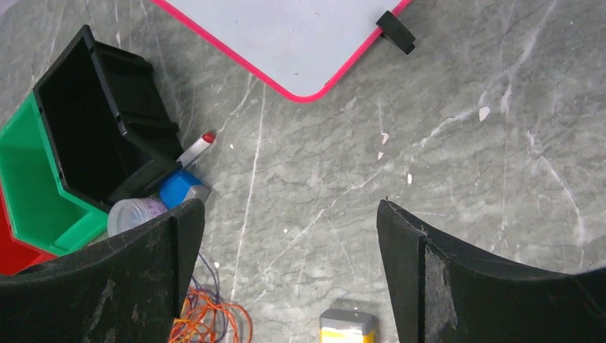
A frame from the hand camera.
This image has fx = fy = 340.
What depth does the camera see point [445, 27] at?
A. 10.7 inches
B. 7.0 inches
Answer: A.
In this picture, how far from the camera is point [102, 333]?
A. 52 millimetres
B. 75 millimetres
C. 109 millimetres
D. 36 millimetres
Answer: B.
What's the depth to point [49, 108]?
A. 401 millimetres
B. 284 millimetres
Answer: A.
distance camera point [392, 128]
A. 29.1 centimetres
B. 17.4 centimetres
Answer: A.
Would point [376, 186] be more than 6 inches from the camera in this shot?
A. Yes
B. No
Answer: A.
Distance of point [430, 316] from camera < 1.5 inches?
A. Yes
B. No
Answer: B.
